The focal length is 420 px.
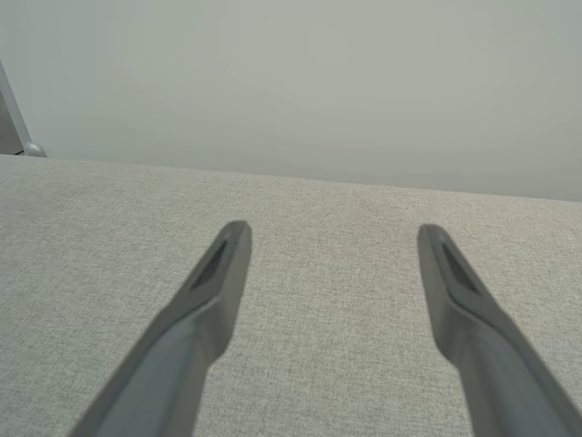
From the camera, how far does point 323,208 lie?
37.6 centimetres

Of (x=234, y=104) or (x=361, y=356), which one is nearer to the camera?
(x=361, y=356)

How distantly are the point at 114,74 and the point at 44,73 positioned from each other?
133mm

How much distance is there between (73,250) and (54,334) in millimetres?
84

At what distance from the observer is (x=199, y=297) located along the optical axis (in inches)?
3.40

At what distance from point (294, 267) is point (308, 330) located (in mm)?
58

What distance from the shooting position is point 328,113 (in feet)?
1.896

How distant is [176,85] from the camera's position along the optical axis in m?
0.625

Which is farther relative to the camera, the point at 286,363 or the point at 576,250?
the point at 576,250

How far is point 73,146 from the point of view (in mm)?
762

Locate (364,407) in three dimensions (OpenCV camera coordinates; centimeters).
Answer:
(3.9, 10.1, 22.6)

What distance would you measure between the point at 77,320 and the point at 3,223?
15.6 cm

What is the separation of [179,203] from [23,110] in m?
0.545

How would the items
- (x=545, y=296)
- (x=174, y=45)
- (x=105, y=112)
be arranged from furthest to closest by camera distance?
(x=105, y=112) > (x=174, y=45) > (x=545, y=296)

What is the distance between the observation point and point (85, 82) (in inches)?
26.48

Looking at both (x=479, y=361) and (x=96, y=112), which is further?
(x=96, y=112)

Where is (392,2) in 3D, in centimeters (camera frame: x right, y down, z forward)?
(12.0, -25.4, 47.3)

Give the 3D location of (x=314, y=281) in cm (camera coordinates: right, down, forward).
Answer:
(1.7, 4.5, 30.2)

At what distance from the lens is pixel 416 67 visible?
1.661ft

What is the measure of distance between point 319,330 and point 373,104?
1.229ft

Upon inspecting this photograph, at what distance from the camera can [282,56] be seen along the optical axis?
552mm

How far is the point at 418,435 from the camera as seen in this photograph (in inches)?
8.43

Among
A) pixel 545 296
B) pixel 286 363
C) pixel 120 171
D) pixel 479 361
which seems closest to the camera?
pixel 479 361
